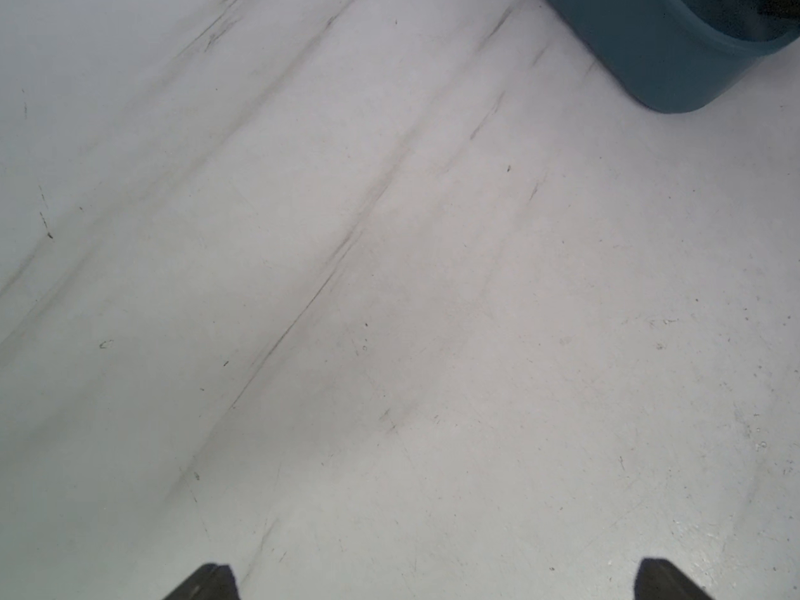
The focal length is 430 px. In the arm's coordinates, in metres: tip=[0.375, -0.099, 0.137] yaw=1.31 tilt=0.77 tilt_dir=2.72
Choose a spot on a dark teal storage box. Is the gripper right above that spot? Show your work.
Dark teal storage box: pixel (669, 53)
Going straight down, the gripper lands at: (386, 520)
Gap right in the image ≈ 0.162 m
Gap up in the image ≈ 0.248 m
Image right, in the arm's axes = (cos(yaw), sin(yaw)) = (cos(1.31), sin(1.31)) = (0.258, 0.966)
Image up, in the arm's axes = (-sin(yaw), cos(yaw)) = (-0.966, 0.258)
Move = gap right × image right + gap up × image up = 0.162 × (0.258, 0.966) + 0.248 × (-0.966, 0.258) = (-0.198, 0.220) m
New position = tip + move = (0.375, -0.099) + (-0.198, 0.220) = (0.177, 0.121) m
Length of the move = √((-0.198)² + 0.220²) = 0.296 m
Lined up (within 0.02 m)? 0.296 ≥ 0.02, so no
